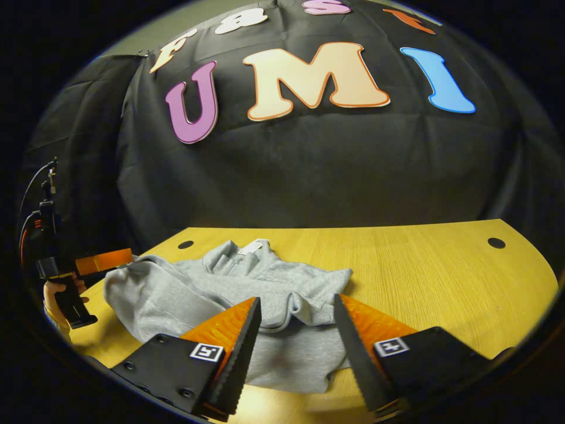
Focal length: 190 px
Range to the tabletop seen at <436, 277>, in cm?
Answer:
approximately 21.4 cm
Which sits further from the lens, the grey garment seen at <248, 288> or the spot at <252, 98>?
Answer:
the spot at <252, 98>
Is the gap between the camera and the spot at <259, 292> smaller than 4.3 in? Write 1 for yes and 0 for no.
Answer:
0
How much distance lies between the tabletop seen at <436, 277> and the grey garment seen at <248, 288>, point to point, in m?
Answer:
approximately 0.314 m
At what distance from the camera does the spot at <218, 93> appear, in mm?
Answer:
approximately 464 mm
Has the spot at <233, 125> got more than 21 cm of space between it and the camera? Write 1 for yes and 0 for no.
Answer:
1
